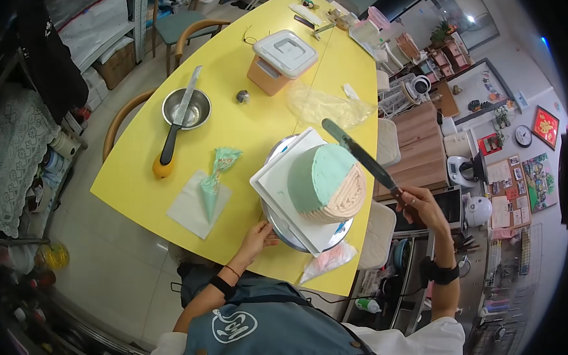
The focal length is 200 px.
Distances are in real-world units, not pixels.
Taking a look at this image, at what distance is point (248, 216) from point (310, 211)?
202mm

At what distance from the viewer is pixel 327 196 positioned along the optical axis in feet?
1.416

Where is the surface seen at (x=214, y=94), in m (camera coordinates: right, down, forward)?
(-0.231, -0.280, 0.603)

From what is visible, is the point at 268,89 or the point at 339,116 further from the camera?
the point at 339,116

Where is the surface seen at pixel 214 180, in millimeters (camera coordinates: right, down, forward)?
(-188, 7, 525)

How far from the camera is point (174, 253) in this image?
1022mm

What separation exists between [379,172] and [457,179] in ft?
5.679

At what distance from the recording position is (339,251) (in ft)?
2.271

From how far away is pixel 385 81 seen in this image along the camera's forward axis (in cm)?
137.3

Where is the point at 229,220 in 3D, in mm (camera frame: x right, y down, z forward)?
(-152, 120, 533)

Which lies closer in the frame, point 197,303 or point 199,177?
point 197,303

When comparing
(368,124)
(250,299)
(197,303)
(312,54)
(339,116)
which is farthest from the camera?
(368,124)

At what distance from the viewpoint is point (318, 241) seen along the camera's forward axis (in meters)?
0.510

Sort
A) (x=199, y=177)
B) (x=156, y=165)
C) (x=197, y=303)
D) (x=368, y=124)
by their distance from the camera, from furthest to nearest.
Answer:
1. (x=368, y=124)
2. (x=199, y=177)
3. (x=156, y=165)
4. (x=197, y=303)

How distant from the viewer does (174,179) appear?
18.98 inches

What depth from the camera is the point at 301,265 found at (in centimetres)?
61.3

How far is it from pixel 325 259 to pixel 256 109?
22.93 inches

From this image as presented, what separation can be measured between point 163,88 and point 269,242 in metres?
0.569

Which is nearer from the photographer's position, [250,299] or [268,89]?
[250,299]

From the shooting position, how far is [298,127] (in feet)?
2.493

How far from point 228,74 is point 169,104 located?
10.35 inches

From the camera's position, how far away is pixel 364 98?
1.082 m

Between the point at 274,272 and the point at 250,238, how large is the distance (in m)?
0.224
